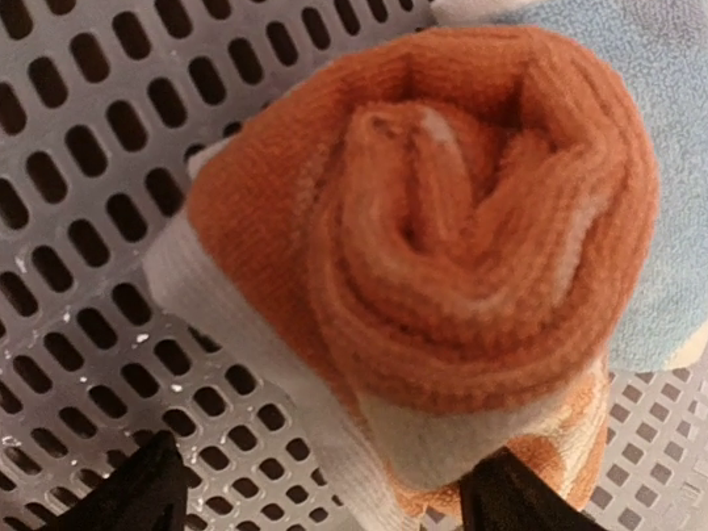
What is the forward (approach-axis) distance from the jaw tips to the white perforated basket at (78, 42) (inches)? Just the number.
0.7
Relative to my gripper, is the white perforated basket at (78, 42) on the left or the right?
left
